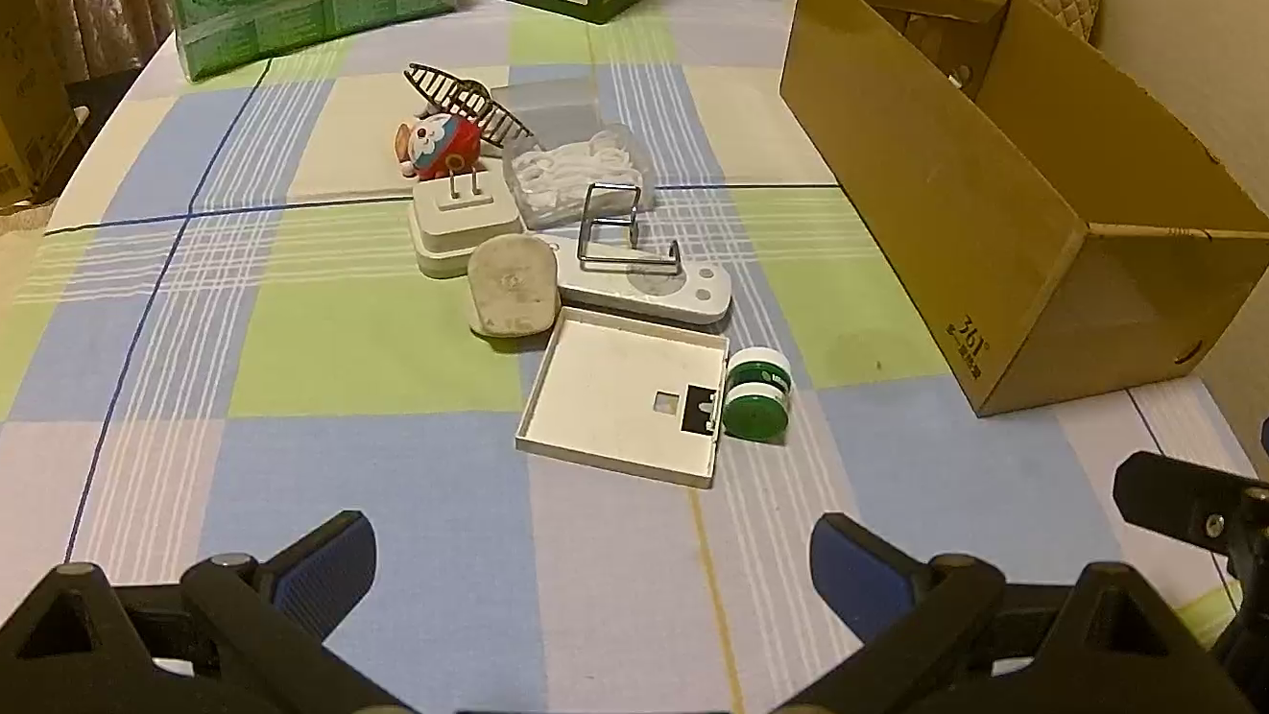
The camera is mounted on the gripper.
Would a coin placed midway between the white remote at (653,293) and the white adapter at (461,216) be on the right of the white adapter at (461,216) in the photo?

yes

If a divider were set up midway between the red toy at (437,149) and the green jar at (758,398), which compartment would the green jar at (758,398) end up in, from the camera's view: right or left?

right

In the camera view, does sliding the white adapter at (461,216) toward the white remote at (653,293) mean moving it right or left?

right

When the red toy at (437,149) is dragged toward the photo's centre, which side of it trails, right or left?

left

